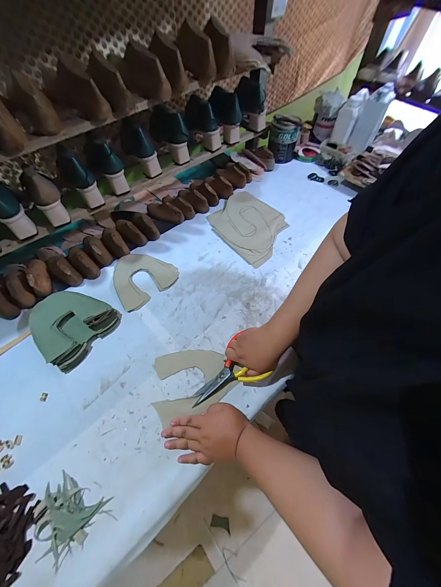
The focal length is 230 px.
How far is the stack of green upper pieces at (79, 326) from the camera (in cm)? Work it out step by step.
Endpoints: (46, 362), (107, 303)
Physical size ≈ 20.8 cm
Apparent size = √((107 − 46)² + (362 − 303)²) = 85 px
Distance = focal length × physical size / apparent size = 230 × 20.8 / 85 = 56.3 cm
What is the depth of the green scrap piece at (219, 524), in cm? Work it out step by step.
Endpoints: (209, 523), (230, 529)
Physical size ≈ 8.8 cm
Apparent size = √((230 − 209)² + (529 − 523)²) = 22 px
Distance = focal length × physical size / apparent size = 230 × 8.8 / 22 = 92.0 cm
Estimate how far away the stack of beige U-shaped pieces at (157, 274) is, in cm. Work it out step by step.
Endpoints: (113, 277), (178, 277)
Physical size ≈ 18.5 cm
Apparent size = 178 − 113 = 65 px
Distance = focal length × physical size / apparent size = 230 × 18.5 / 65 = 65.5 cm
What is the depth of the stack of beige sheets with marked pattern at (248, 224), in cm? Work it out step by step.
Endpoints: (210, 213), (264, 263)
Physical size ≈ 23.7 cm
Apparent size = √((264 − 210)² + (263 − 213)²) = 74 px
Distance = focal length × physical size / apparent size = 230 × 23.7 / 74 = 73.7 cm
